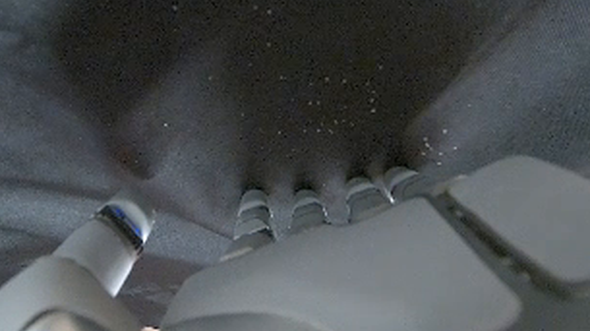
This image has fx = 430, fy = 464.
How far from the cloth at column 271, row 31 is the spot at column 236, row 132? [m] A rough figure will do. Around 0.04 m, point to point.
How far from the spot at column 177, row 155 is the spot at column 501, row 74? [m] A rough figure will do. Around 0.10 m, point to point.
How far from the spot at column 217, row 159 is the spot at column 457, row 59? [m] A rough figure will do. Around 0.08 m, point to point.
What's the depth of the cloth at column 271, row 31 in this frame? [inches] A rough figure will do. I'd say 4 in.
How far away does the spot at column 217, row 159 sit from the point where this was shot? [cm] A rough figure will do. Somewhere near 14 cm.
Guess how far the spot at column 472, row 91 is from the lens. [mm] Maybe 131 mm.
